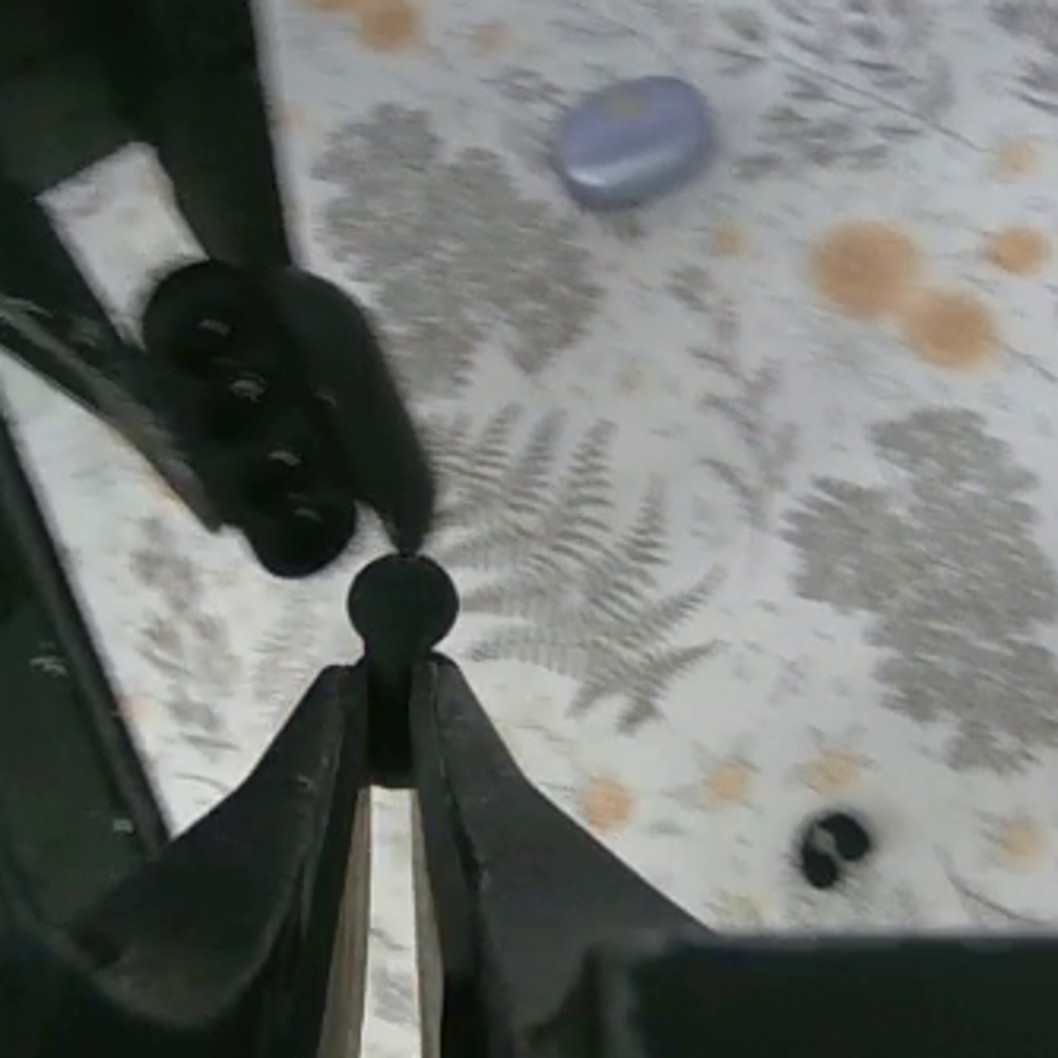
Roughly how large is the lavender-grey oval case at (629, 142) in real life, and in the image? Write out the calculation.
True span ≈ 6.1 cm
Endpoints: (563, 176), (707, 104)
Span in pixels = sqrt((707 - 563)^2 + (176 - 104)^2) = 161 px
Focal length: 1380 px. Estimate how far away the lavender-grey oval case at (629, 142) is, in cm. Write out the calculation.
Distance = focal length * true span / span in pixels = 1380 * 6.1 / 161 = 52.3 cm
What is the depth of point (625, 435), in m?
0.527
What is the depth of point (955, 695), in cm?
46.6
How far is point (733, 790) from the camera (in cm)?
47.9
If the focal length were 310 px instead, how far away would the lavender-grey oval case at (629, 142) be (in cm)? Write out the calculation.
Distance = focal length * true span / span in pixels = 310 * 6.1 / 161 = 11.7 cm
